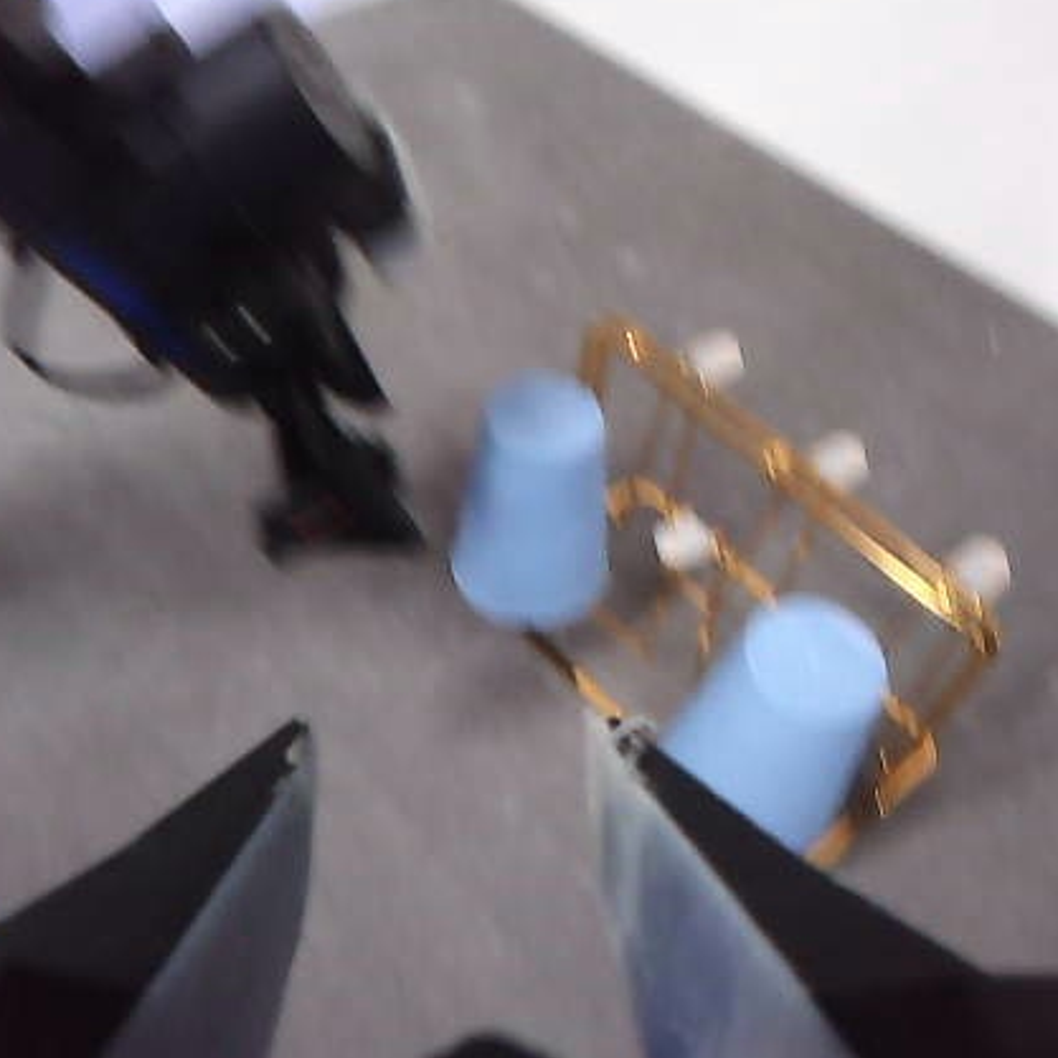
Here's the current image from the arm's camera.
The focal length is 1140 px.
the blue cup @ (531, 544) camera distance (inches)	21
